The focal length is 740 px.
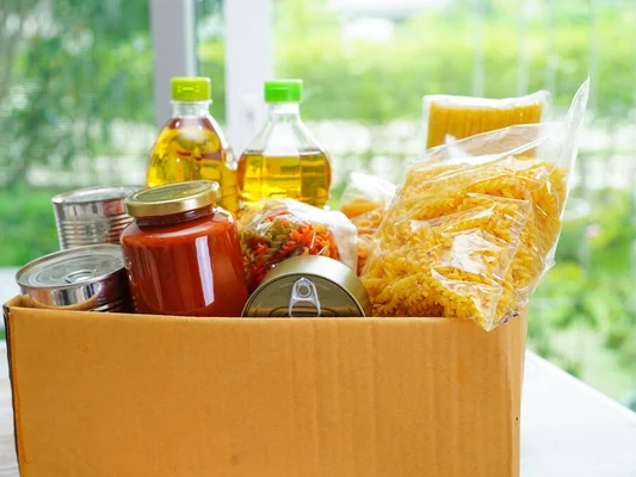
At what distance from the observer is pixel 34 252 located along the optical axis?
202cm

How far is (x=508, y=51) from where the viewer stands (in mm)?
2503

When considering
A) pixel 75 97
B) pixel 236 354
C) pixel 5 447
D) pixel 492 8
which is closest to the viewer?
pixel 236 354

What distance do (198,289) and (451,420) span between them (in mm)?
226

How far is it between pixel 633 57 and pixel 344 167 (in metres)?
1.02

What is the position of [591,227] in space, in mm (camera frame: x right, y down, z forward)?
(914, -38, 2463)

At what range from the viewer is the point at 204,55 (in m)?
1.65

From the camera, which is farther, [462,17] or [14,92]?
[462,17]

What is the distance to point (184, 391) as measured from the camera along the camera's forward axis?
572 millimetres

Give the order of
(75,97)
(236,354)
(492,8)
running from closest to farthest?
(236,354) → (75,97) → (492,8)

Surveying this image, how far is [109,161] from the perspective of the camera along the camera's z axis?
6.43ft

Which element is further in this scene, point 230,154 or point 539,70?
point 539,70

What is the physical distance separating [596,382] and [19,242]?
6.23 ft

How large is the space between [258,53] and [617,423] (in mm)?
1155

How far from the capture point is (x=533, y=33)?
2.47 metres

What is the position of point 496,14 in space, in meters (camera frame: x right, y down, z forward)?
(0.60, -0.75, 2.47)

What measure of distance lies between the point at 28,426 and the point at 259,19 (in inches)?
47.6

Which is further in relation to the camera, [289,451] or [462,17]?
[462,17]

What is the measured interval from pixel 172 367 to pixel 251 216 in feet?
0.65

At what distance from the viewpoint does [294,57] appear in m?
2.67

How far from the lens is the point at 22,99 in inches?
74.5

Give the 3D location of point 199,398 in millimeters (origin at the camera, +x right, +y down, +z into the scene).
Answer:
(-92, 125, 573)

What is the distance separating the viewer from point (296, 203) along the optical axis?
721 mm
